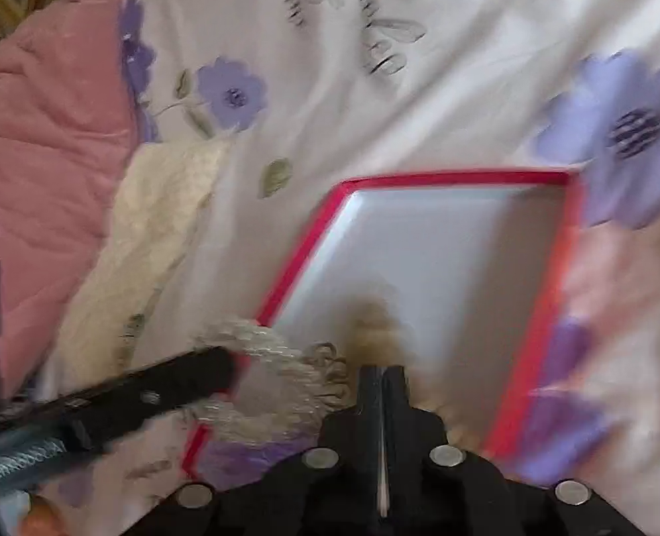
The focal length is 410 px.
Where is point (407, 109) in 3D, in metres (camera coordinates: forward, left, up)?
(0.367, -0.071, 0.152)

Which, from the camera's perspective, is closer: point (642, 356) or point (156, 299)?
point (642, 356)

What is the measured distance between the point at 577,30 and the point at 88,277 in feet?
2.494

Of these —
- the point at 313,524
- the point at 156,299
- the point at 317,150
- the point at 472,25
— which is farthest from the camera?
the point at 156,299

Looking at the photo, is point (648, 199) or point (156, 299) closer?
point (648, 199)

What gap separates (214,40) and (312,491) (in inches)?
23.84

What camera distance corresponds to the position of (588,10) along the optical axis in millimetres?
246

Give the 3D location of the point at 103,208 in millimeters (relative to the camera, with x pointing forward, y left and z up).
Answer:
(664, 418, 108)

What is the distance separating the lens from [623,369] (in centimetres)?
15.7

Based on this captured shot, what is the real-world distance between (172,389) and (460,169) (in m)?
0.240

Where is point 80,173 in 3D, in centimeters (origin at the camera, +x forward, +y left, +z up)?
(61.3, 44.5, 16.4)

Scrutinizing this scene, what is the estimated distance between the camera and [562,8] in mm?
261

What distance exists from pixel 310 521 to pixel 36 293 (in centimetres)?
66.4

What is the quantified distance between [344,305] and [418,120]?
7.19 inches

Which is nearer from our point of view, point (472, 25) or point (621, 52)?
point (621, 52)

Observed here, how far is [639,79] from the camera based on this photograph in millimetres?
218

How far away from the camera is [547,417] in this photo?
172 millimetres

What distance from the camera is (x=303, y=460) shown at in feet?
0.259

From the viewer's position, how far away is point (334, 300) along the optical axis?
0.321 m

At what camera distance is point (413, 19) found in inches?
13.81

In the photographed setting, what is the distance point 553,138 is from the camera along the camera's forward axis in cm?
25.7

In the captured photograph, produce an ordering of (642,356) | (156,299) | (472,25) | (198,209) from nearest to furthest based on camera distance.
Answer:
(642,356) → (472,25) → (156,299) → (198,209)

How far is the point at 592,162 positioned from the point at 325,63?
33.0 cm
